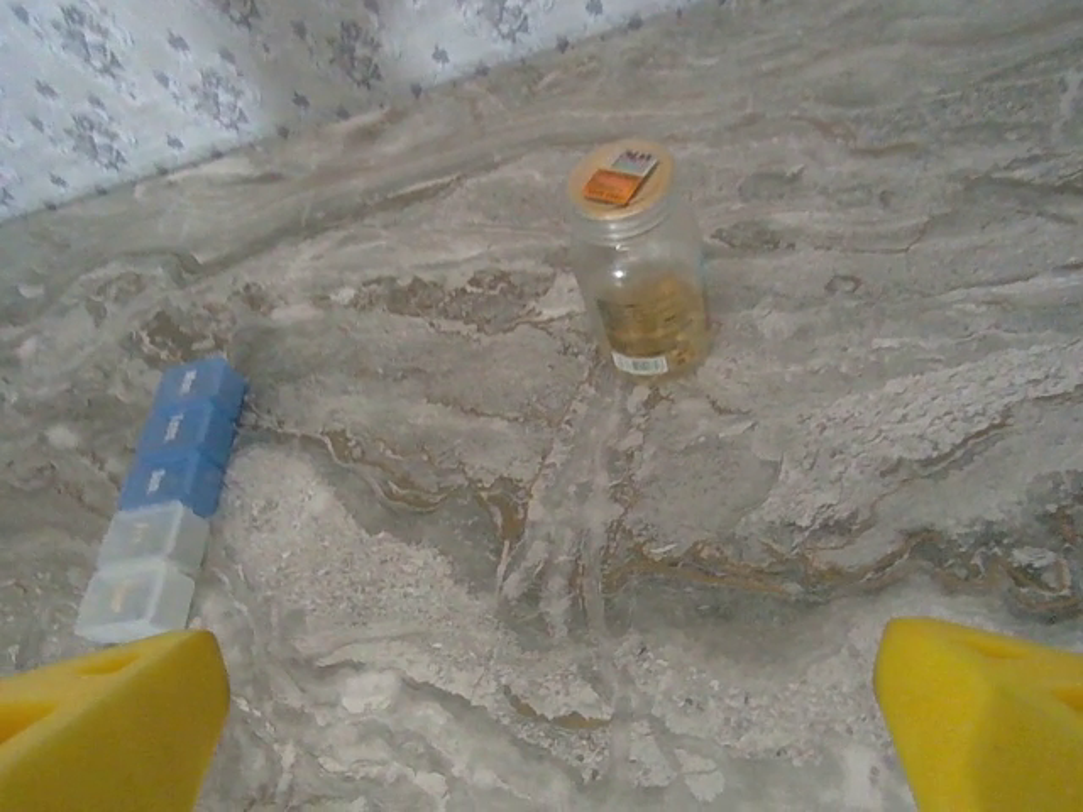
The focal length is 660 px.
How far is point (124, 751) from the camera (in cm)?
7.3
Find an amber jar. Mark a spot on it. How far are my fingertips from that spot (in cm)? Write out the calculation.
Where the fingertips would meet: at (551, 656), depth ≈ 9.3 cm
Amber jar: at (640, 254), depth ≈ 23.1 cm
Ahead = object depth - fingertip depth = 23.1 - 9.3 = 13.8 cm
Right of the fingertips ≈ 3.3 cm
Down from the fingertips ≈ -8.9 cm
Distance = √(ahead² + right² + down²) = √(13.8² + 3.3² + (-8.9)²) = 16.7 cm
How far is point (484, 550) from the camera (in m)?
0.271
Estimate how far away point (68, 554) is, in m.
0.336
